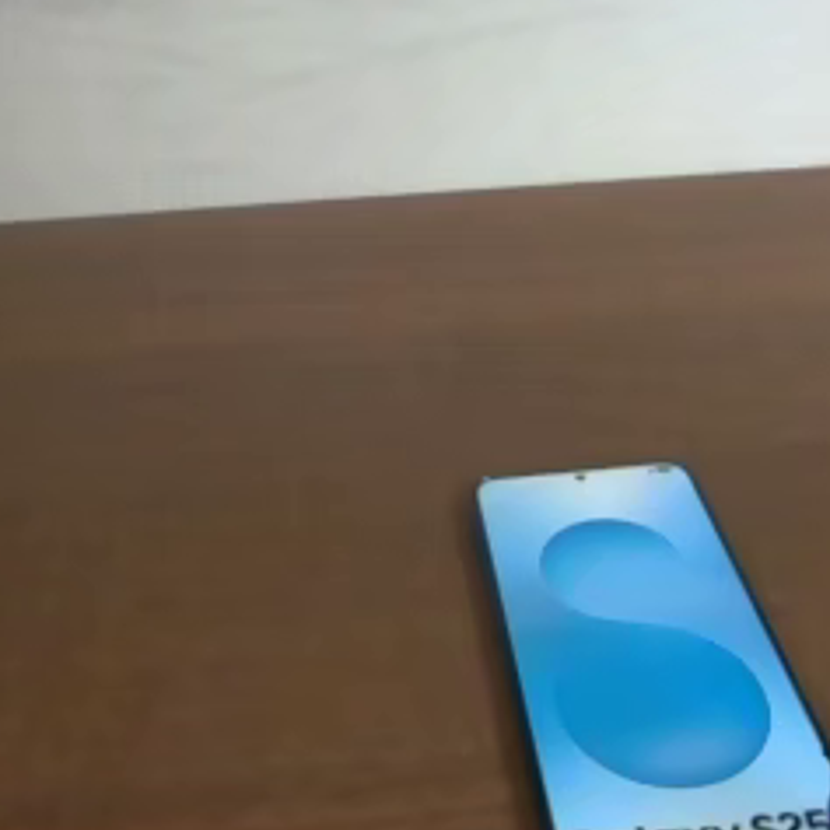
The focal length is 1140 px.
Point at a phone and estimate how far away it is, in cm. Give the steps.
Position in the image: (667, 716)
Opposite edges: (524, 714), (781, 662)
Span in pixels = sqrt((781 - 524)**2 + (714 - 662)**2) = 262 px
True span ~ 7.4 cm
Distance = focal length * true span / span in pixels = 1140 * 7.4 / 262 = 32.2 cm
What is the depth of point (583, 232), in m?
0.571
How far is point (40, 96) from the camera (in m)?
0.594
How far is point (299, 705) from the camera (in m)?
0.319
